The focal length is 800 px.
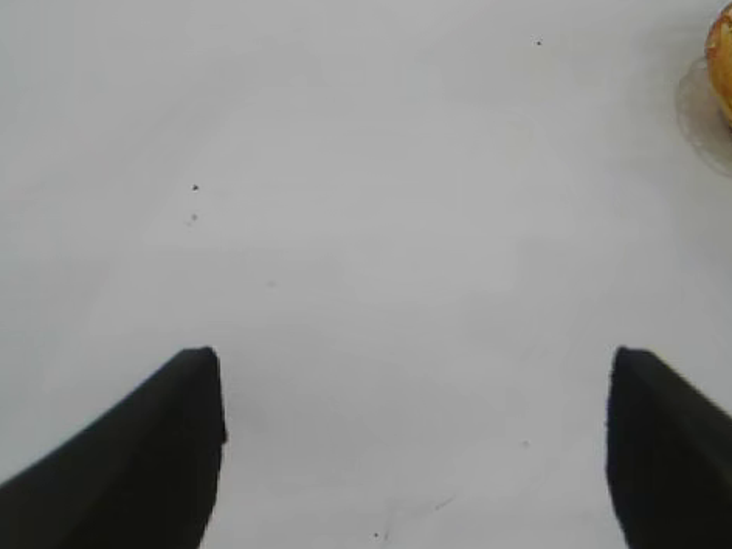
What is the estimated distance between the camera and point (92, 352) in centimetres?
38.4

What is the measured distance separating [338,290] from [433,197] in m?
0.075

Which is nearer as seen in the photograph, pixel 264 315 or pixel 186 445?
pixel 186 445

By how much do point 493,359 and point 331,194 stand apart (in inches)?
4.93

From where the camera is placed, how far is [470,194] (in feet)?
1.394

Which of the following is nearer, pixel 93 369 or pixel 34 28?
pixel 93 369

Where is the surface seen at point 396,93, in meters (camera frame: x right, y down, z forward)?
(0.018, -0.106, 0.465)

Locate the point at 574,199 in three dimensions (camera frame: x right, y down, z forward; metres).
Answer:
(0.112, -0.040, 0.422)

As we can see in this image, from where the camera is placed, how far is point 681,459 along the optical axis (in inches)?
3.91

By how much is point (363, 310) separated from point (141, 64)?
21.6 centimetres

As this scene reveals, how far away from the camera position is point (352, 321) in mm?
388

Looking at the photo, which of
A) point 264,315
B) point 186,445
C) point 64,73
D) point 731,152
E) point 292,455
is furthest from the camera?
point 64,73

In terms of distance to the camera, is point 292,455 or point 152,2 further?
point 152,2

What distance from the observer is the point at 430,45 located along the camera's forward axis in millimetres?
486

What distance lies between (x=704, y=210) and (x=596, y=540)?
0.610ft

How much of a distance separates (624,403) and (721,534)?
0.100 ft

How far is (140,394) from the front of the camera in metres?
0.104

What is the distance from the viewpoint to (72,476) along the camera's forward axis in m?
0.085

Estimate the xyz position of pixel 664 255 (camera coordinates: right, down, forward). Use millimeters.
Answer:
(152, -10, 402)

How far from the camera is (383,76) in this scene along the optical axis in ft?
1.550

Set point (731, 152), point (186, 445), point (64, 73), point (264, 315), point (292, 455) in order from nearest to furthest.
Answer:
point (186, 445), point (292, 455), point (264, 315), point (731, 152), point (64, 73)

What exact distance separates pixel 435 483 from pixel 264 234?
15.3 centimetres

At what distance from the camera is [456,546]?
333 millimetres
